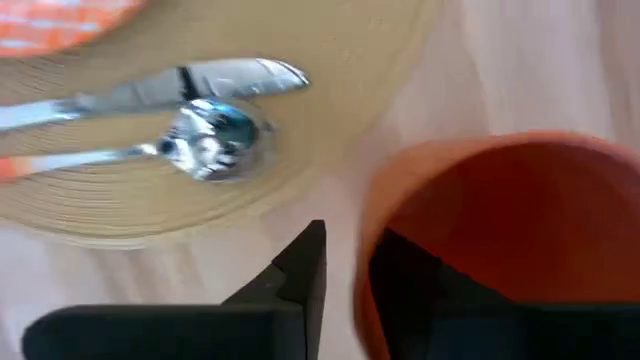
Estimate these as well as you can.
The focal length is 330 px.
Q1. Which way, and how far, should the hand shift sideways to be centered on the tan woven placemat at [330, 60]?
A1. Left by 0.2 inches

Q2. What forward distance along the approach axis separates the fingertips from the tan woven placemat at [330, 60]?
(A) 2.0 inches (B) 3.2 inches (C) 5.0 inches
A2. B

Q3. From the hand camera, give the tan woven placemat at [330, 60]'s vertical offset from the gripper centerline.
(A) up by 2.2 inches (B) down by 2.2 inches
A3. A

